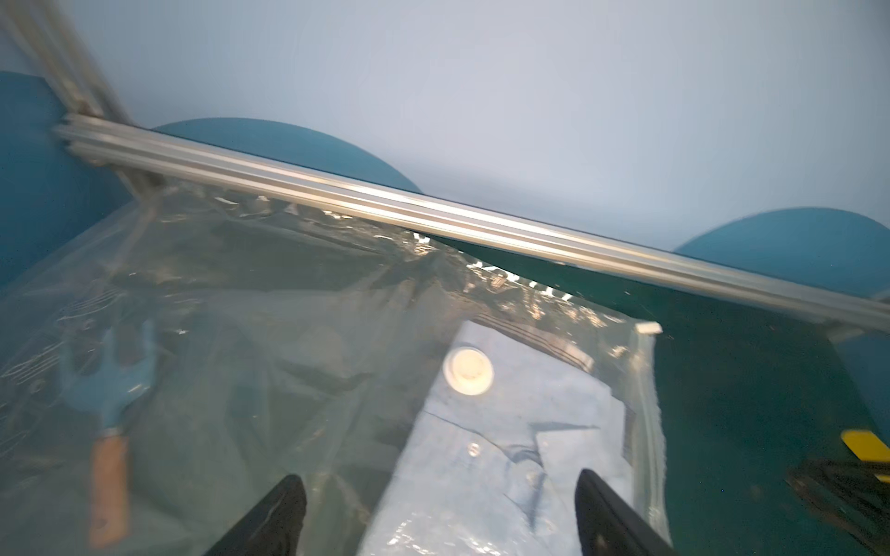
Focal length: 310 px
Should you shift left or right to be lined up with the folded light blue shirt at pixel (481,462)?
right
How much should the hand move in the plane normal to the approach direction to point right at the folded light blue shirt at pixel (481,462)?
0.037 metres right; 0.180 metres down
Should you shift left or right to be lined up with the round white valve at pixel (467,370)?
right
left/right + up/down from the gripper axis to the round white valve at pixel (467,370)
0.027 metres right; 0.137 metres down
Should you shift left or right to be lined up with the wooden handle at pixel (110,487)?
left
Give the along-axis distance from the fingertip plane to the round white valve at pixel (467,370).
roughly 0.189 metres
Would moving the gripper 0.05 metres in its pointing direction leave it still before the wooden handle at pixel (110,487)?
yes
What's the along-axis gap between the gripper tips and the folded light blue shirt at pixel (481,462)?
roughly 0.122 metres
